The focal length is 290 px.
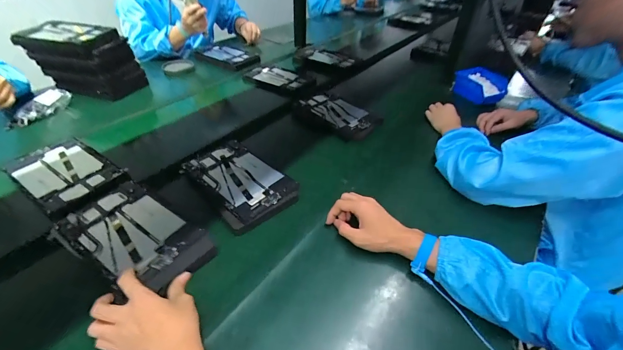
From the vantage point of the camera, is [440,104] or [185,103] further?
[185,103]

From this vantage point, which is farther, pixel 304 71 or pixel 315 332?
pixel 304 71

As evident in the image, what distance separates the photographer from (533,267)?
1.372ft

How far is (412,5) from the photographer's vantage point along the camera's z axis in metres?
2.208

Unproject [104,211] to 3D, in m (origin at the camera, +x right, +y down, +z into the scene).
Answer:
(-0.397, 0.070, 0.549)

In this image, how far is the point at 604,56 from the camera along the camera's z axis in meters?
1.048

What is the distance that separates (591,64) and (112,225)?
159.1 cm

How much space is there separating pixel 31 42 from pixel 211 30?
804mm

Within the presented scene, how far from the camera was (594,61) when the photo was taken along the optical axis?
1.062 m

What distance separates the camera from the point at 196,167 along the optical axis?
2.092ft

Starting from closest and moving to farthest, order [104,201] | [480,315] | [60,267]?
[480,315] → [60,267] → [104,201]

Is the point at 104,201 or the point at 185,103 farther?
the point at 185,103

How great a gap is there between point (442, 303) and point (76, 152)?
0.832m

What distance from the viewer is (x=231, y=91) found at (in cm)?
118.8

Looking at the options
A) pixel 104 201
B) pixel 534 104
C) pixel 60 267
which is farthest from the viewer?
pixel 534 104

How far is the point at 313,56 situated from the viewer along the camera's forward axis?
1.182m

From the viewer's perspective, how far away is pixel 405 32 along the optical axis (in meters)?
1.647

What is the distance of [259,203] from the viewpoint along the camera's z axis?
0.570 metres

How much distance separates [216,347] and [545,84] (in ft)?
4.601

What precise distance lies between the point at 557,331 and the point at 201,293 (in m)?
0.487

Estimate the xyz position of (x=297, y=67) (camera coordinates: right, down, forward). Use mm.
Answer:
(-55, -428, 1132)

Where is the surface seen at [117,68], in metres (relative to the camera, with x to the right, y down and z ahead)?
(-0.605, -0.333, 0.890)

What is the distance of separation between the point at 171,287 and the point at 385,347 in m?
0.332
